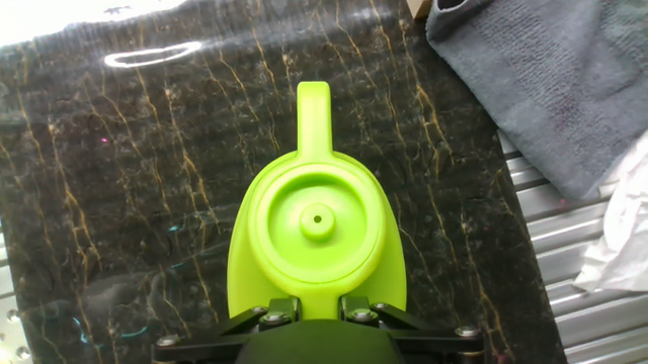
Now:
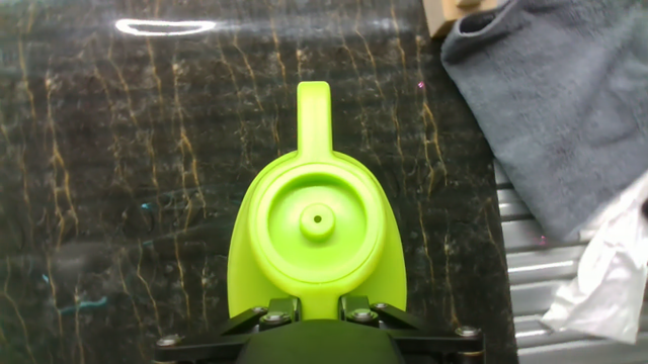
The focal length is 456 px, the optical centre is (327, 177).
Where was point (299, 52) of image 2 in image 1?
[284, 56]
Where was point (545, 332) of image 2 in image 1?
[580, 295]
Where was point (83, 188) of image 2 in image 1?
[100, 224]
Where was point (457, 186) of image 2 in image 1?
[464, 163]
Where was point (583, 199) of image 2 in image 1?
[597, 155]
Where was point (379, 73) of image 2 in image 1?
[367, 63]
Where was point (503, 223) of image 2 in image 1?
[518, 193]
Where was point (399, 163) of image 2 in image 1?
[401, 149]
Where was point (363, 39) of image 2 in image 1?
[347, 33]
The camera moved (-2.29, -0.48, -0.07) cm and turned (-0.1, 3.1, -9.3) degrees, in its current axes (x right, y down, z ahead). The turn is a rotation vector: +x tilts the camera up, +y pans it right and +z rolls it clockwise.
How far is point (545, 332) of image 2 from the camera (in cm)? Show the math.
Match in image 1: (580, 295)
Lens distortion: small
Corrected for the turn = (580, 295) rotated by (0.1, -3.1, 9.3) degrees = (527, 327)
Parallax in x = 527 - 545 = -18 px
Pixels from centre = 527 - 327 = 200 px
Depth = (focal length × move right - pixels from centre × move ahead) / parallax = (456 × (-2.29) - 200 × (-0.07)) / (-18) = (-1044.24 - (-14)) / (-18) = -1030.24 / (-18) = 57.2 cm
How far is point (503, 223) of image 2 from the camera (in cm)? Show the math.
Match in image 1: (518, 193)
Lens distortion: small
Corrected for the turn = (518, 193) rotated by (0.1, -3.1, 9.3) degrees = (485, 220)
Parallax in x = 485 - 503 = -18 px
Pixels from centre = 485 - 327 = 158 px
Depth = (focal length × move right - pixels from centre × move ahead) / parallax = (456 × (-2.29) - 158 × (-0.07)) / (-18) = (-1044.24 - (-11.06)) / (-18) = -1033.18 / (-18) = 57.4 cm
